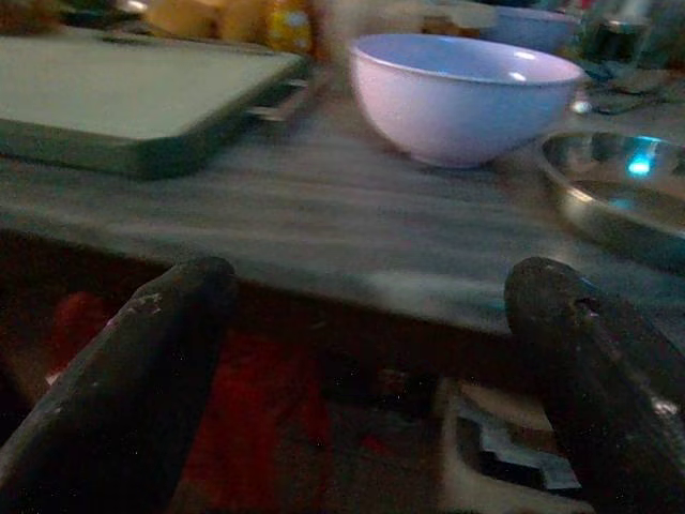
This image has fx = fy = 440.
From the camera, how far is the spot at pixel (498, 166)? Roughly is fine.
About 28 cm from the camera.
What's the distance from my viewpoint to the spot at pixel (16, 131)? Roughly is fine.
Depth: 23 cm.
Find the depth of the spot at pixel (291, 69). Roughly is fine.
It's about 40 cm away.
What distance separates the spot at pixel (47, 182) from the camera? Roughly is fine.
It's about 22 cm away.
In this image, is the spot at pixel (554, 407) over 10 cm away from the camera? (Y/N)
N
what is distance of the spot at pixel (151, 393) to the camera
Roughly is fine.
Roughly 6 cm from the viewpoint.
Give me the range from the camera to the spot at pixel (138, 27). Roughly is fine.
It's about 50 cm away.
